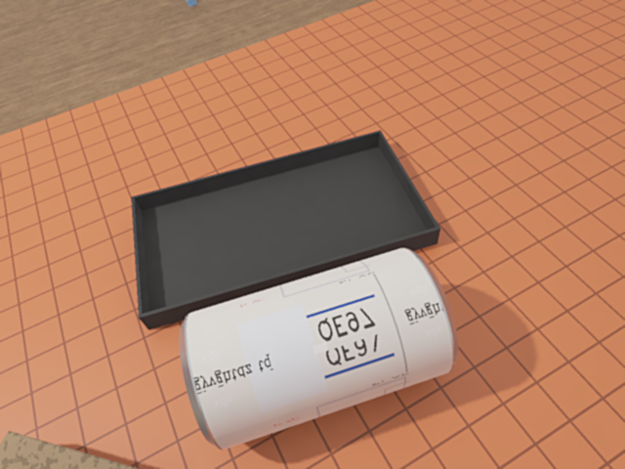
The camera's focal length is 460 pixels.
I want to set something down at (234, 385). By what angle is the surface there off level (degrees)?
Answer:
About 36 deg
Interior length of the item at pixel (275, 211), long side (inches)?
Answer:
About 7.3 in
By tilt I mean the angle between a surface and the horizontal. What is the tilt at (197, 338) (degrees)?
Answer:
About 8 deg
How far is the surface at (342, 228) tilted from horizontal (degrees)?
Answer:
About 0 deg
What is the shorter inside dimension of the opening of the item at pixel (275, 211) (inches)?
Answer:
About 3.8 in
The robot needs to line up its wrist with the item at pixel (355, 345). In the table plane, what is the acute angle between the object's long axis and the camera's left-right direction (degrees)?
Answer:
About 17 deg
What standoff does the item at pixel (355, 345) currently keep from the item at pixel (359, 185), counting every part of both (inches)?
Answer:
About 1.0 in
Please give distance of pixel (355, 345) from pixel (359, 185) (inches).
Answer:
About 6.3 in
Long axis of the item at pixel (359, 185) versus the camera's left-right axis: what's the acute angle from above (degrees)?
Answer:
About 16 deg
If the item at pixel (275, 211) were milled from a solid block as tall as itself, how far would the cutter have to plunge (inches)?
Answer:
About 0.6 in
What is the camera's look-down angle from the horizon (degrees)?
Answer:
About 52 deg
